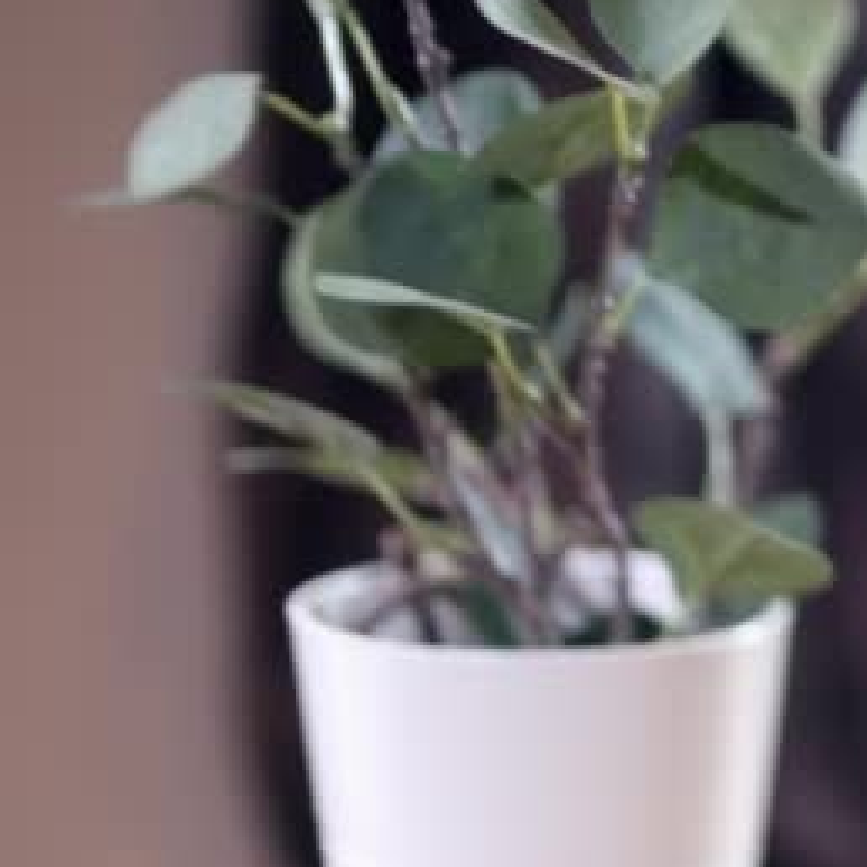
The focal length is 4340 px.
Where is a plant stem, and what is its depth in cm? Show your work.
Pixel: (603, 361)
Opposite edges: (609, 636), (616, 92)
Span in pixels = √((616 − 609)² + (636 − 92)²) = 544 px
Real span ≈ 12.5 cm
Depth = focal length × real span / span in pixels = 4340 × 12.5 / 544 = 99.7 cm
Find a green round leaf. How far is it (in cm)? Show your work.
Pixel: (415, 300)
Opposite edges: (314, 280), (532, 327)
Span in pixels = √((532 − 314)² + (327 − 280)²) = 223 px
Real span ≈ 4.8 cm
Depth = focal length × real span / span in pixels = 4340 × 4.8 / 223 = 93.4 cm
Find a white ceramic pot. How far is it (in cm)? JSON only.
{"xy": [542, 848], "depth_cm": 102.0}
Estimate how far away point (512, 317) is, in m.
0.962
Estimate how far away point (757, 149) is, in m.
0.962
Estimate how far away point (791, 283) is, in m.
0.972
